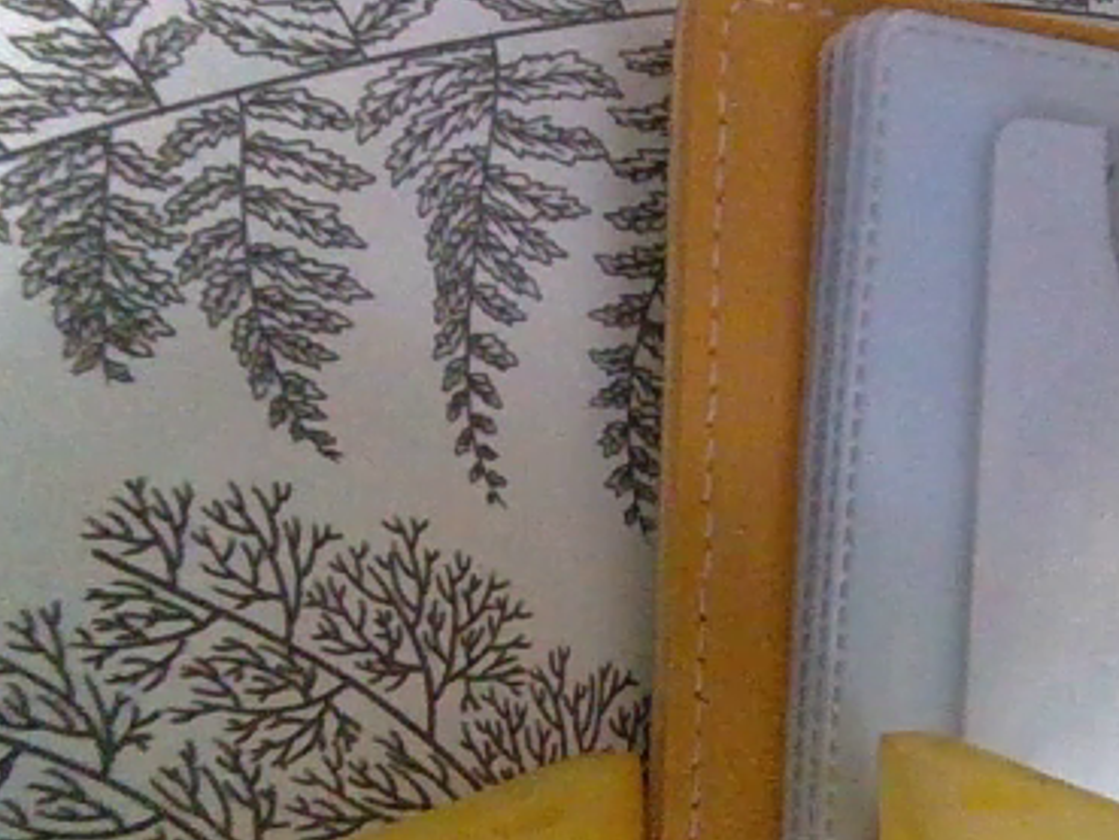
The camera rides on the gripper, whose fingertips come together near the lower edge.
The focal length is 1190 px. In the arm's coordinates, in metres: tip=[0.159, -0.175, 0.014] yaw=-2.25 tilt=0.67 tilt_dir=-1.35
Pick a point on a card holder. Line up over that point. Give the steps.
Card holder: pixel (732, 247)
Where the gripper would land: (757, 801)
Offset right in the image ~ -0.003 m
Offset up in the image ~ 0.044 m
Image right, in the arm's axes = (cos(yaw), sin(yaw)) = (cos(-2.25), sin(-2.25)) = (-0.628, -0.778)
Image up, in the arm's axes = (-sin(yaw), cos(yaw)) = (0.778, -0.628)
Move = offset right * image right + offset up * image up = -0.003 * (-0.628, -0.778) + 0.044 * (0.778, -0.628) = (0.036, -0.025) m
Goal = tip + move = (0.159, -0.175) + (0.036, -0.025) = (0.195, -0.200) m
Length of the move = sqrt(0.036**2 + (-0.025)**2) = 0.044 m
Lined up already (within 0.02 m)? 0.044 >= 0.02, so no
